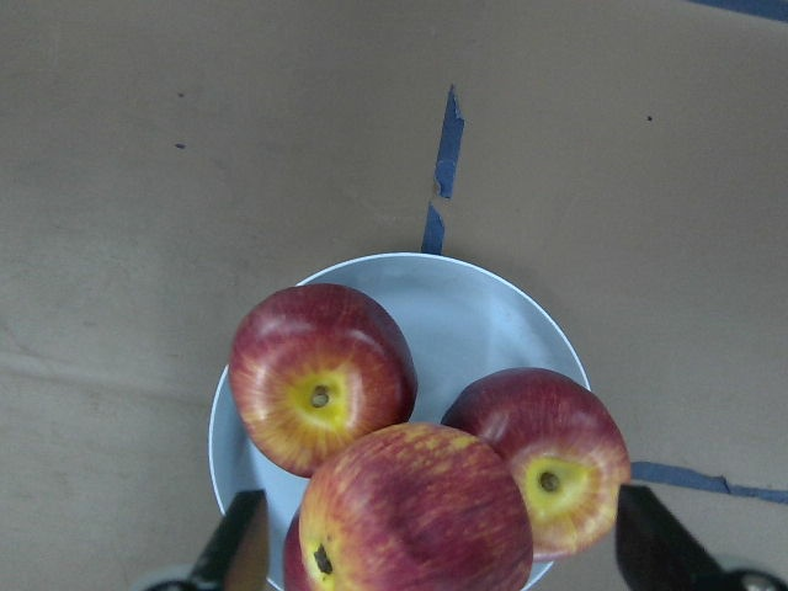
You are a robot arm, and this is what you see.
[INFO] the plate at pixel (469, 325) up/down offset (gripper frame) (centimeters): up: 3.3
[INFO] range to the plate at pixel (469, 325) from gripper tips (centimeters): 12.6
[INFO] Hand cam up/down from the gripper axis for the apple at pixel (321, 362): up
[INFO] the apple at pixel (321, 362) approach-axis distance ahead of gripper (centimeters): 5.3
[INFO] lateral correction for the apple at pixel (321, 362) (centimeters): left: 4.0
